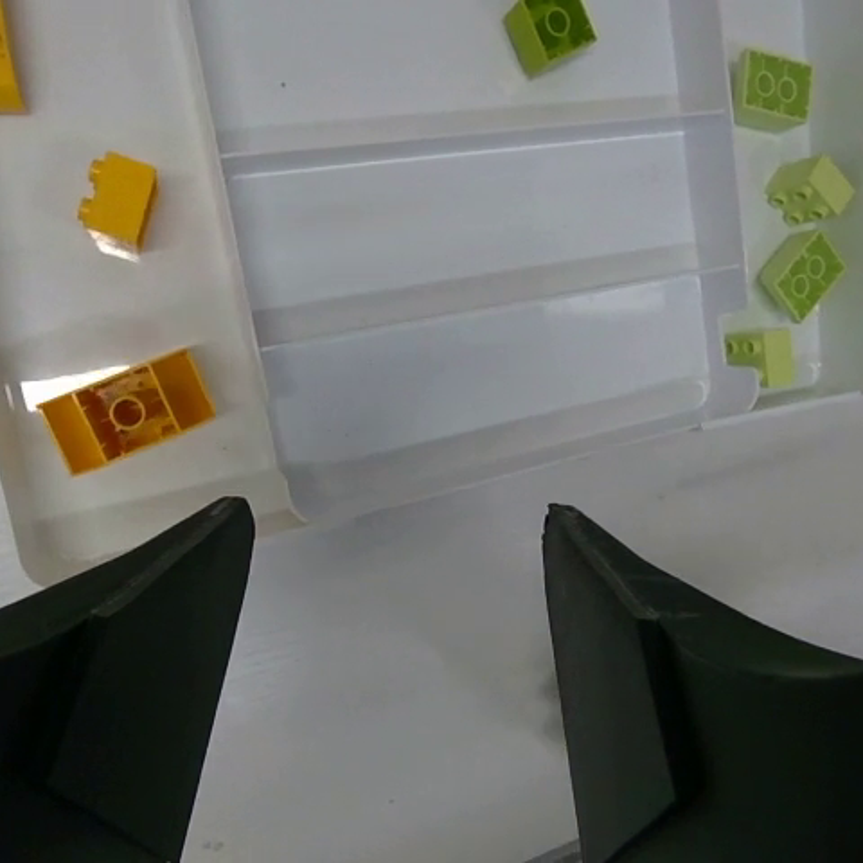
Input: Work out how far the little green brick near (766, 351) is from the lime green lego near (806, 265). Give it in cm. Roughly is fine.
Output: approx 6 cm
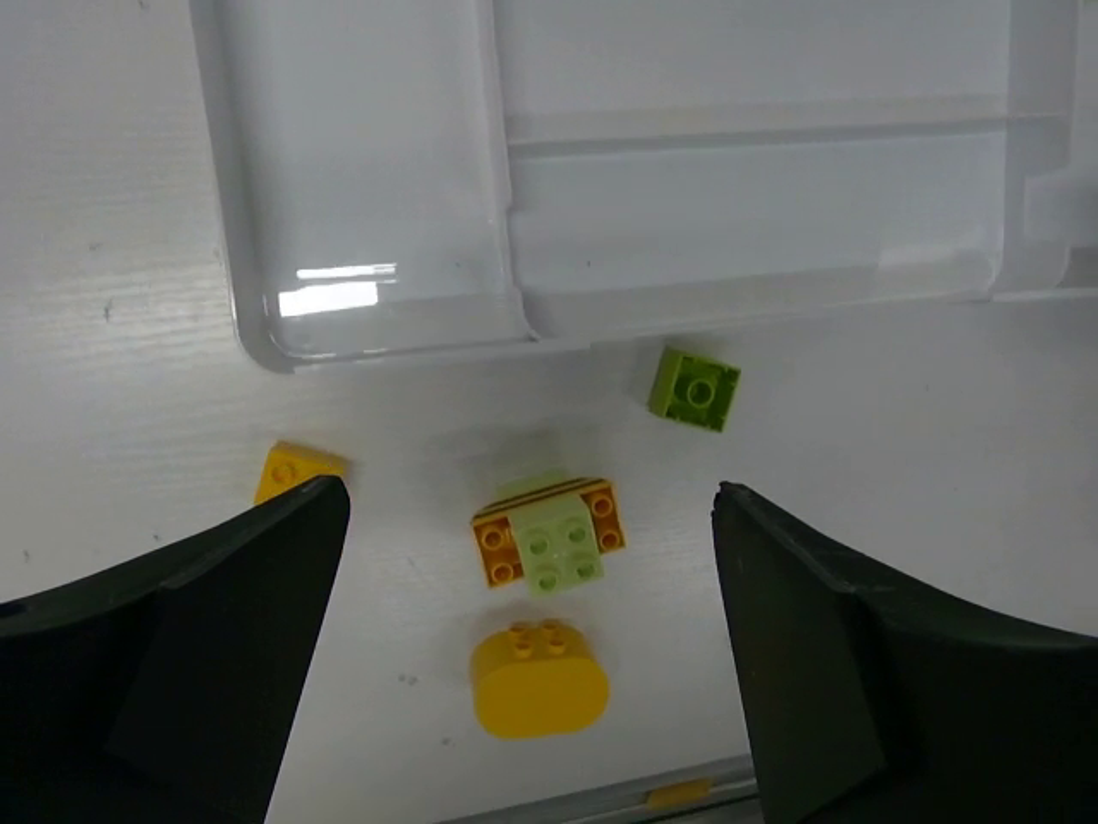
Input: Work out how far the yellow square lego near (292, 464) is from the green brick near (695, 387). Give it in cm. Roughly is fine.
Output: approx 18 cm
